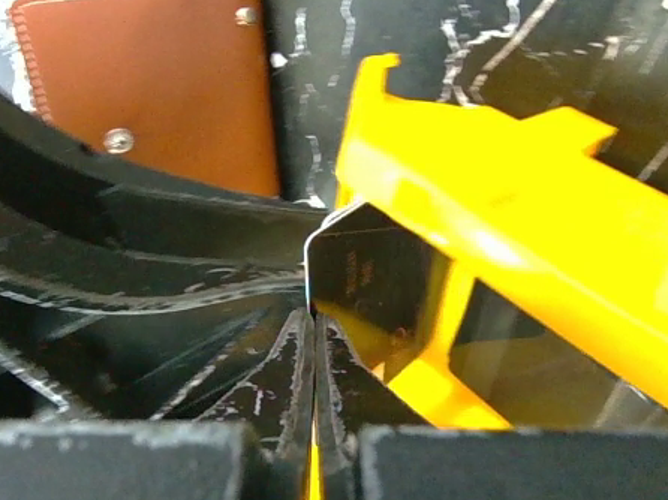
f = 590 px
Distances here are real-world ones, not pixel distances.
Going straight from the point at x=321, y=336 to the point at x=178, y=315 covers 4.2 centimetres.
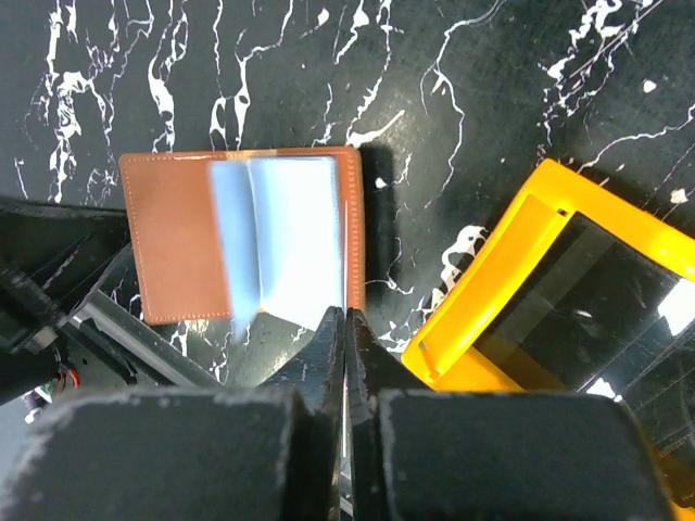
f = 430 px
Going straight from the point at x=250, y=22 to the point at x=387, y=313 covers 18.2 centimetres.
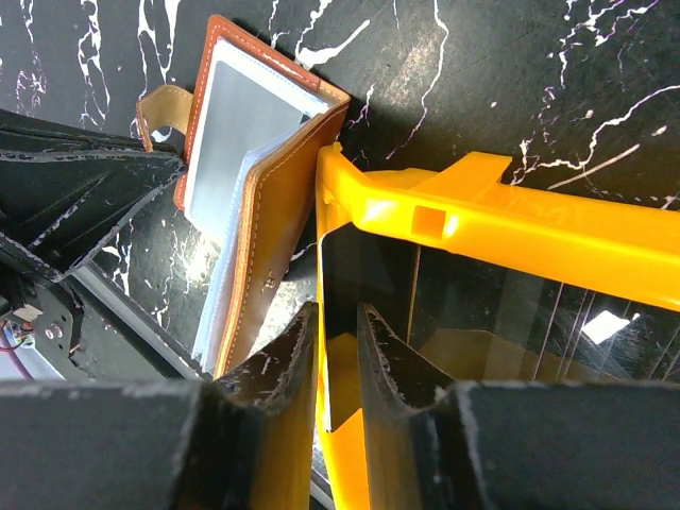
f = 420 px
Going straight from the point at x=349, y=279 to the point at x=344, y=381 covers 3.9 centimetres.
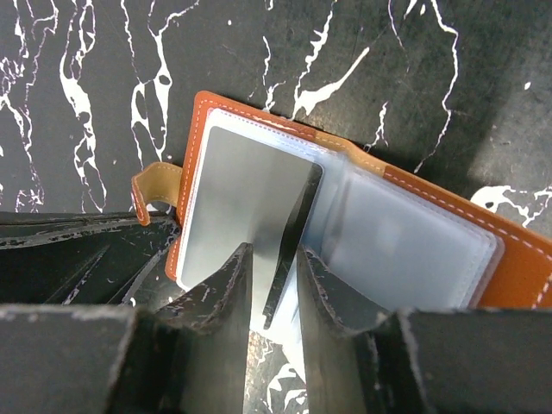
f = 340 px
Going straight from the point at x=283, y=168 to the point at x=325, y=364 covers 8.6 centimetres.
